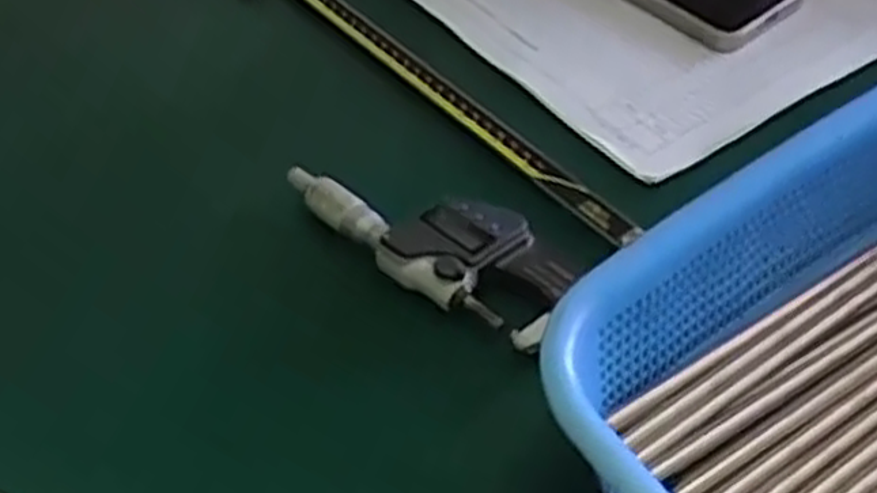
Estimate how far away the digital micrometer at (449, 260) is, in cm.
44.6
